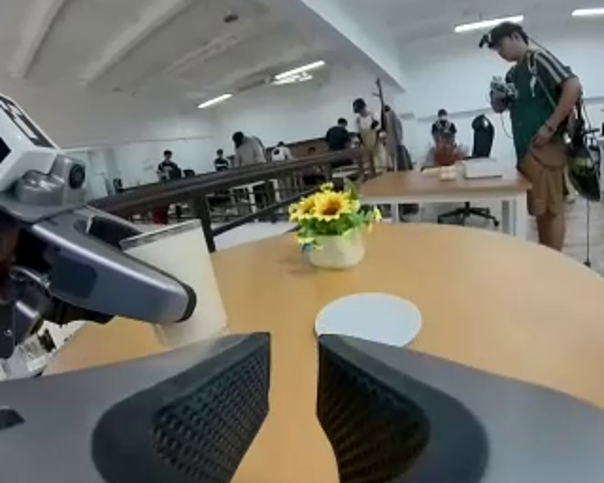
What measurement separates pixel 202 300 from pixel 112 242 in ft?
0.28

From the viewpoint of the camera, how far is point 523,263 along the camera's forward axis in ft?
1.58

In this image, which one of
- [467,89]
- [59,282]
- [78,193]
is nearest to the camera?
[59,282]

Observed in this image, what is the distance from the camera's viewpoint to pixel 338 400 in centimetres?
10.0

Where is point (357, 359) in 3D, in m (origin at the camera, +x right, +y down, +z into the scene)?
(0.018, 0.039, 0.092)

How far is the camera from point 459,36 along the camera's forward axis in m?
4.49

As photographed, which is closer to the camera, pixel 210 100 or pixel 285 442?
pixel 285 442

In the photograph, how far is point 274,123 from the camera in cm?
619.2

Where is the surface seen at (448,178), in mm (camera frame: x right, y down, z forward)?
(832, -342, 1490)

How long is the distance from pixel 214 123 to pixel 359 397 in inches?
277.76

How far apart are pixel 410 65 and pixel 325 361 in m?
6.70

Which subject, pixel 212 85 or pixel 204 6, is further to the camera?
pixel 212 85

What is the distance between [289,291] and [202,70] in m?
6.42

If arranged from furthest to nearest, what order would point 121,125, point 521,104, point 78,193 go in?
1. point 121,125
2. point 521,104
3. point 78,193

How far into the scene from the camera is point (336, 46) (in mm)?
2581

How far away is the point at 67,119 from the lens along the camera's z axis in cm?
472.7

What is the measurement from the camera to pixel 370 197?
153.8cm

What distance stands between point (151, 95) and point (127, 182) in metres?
2.15

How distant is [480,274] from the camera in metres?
0.49

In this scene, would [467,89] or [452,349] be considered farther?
[467,89]

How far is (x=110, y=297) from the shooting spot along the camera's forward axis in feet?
0.45

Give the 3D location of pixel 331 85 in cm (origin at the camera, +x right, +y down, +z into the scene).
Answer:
(63.2, -326.3, 543.4)

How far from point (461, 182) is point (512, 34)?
3.212ft
